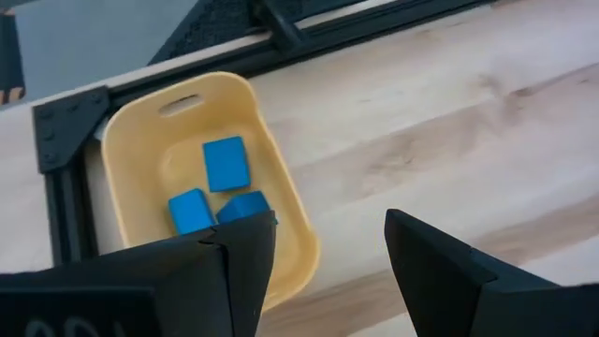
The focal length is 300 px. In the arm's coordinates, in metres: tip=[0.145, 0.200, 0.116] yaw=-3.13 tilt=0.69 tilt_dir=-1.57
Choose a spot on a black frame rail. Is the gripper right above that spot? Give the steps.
Black frame rail: at (67, 118)
Going straight down, the gripper lands at: (315, 253)
Error right in the image ≈ -0.197 m
Error up in the image ≈ 0.102 m
Image right, in the arm's axes = (cos(yaw), sin(yaw)) = (cos(-3.13), sin(-3.13)) = (-1.000, -0.012)
Image up, in the arm's axes = (-sin(yaw), cos(yaw)) = (0.012, -1.000)
Move = error right · image right + error up · image up = -0.197 · (-1.000, -0.012) + 0.102 · (0.012, -1.000) = (0.198, -0.100) m
Goal = tip + move = (0.145, 0.200) + (0.198, -0.100) = (0.343, 0.100) m
Length of the move = √(0.198² + (-0.100)²) = 0.222 m
Lined up (within 0.02 m)? 0.222 ≥ 0.02, so no
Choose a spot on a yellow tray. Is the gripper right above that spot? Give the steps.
Yellow tray: at (202, 111)
Going straight down, the gripper lands at: (315, 253)
Error right in the image ≈ -0.088 m
Error up in the image ≈ 0.106 m
Image right, in the arm's axes = (cos(yaw), sin(yaw)) = (cos(-3.13), sin(-3.13)) = (-1.000, -0.012)
Image up, in the arm's axes = (-sin(yaw), cos(yaw)) = (0.012, -1.000)
Move = error right · image right + error up · image up = -0.088 · (-1.000, -0.012) + 0.106 · (0.012, -1.000) = (0.089, -0.105) m
Goal = tip + move = (0.145, 0.200) + (0.089, -0.105) = (0.234, 0.095) m
Length of the move = √(0.089² + (-0.105)²) = 0.138 m
Lined up (within 0.02 m)? 0.138 ≥ 0.02, so no
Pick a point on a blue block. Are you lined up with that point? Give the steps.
Blue block: at (226, 159)
Going straight down, the gripper lands at: (315, 253)
Error right in the image ≈ -0.069 m
Error up in the image ≈ 0.070 m
Image right, in the arm's axes = (cos(yaw), sin(yaw)) = (cos(-3.13), sin(-3.13)) = (-1.000, -0.012)
Image up, in the arm's axes = (-sin(yaw), cos(yaw)) = (0.012, -1.000)
Move = error right · image right + error up · image up = -0.069 · (-1.000, -0.012) + 0.070 · (0.012, -1.000) = (0.070, -0.069) m
Goal = tip + move = (0.145, 0.200) + (0.070, -0.069) = (0.215, 0.131) m
Length of the move = √(0.070² + (-0.069)²) = 0.098 m
Lined up (within 0.02 m)? 0.098 ≥ 0.02, so no
